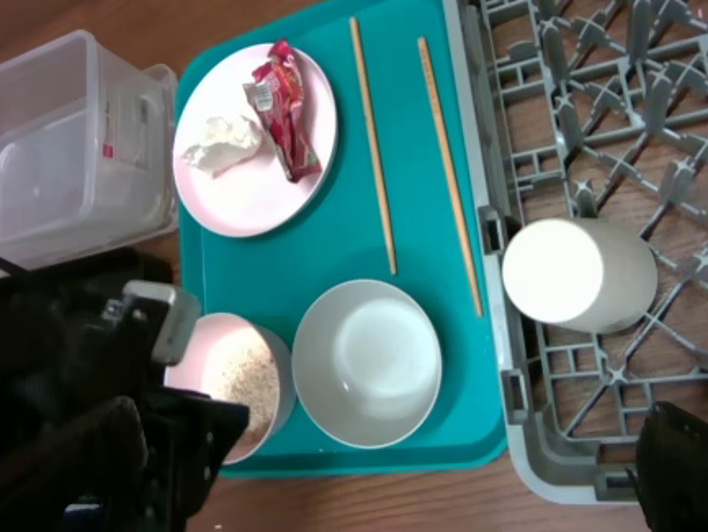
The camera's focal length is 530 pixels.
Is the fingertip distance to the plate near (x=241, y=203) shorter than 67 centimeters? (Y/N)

Y

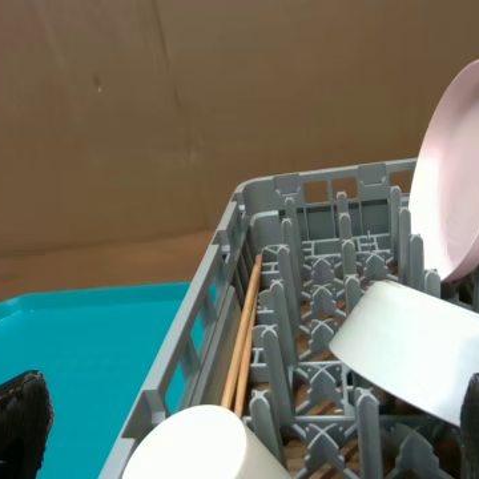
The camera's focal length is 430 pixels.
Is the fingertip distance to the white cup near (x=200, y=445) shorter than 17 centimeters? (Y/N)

Y

